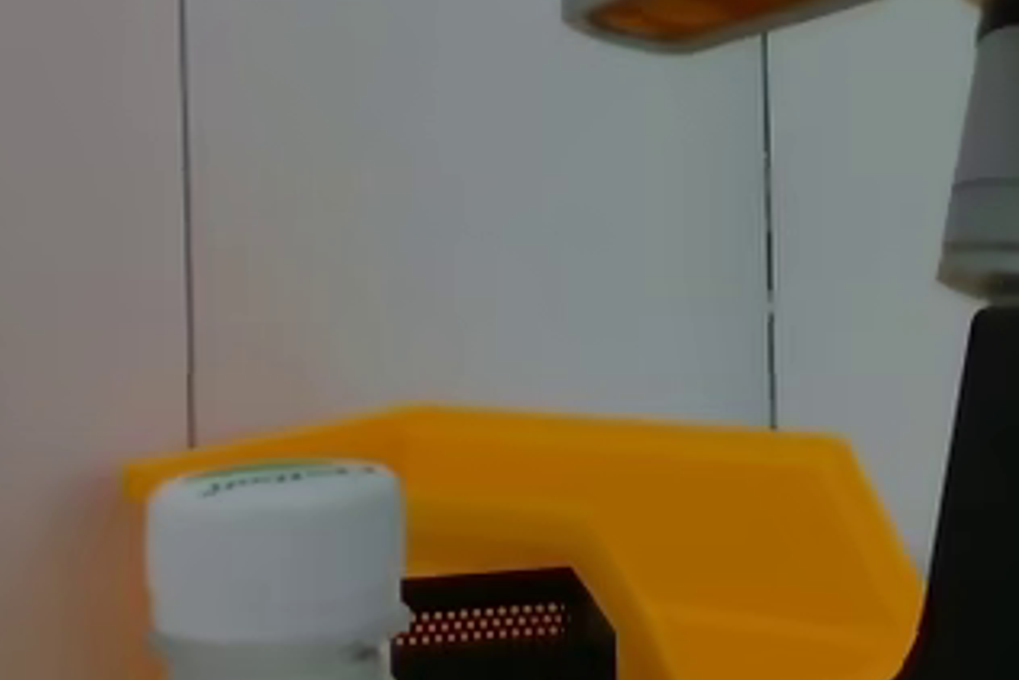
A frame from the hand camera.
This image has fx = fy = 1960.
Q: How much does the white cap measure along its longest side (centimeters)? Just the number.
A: 3.1
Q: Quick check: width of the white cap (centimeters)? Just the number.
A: 2.1
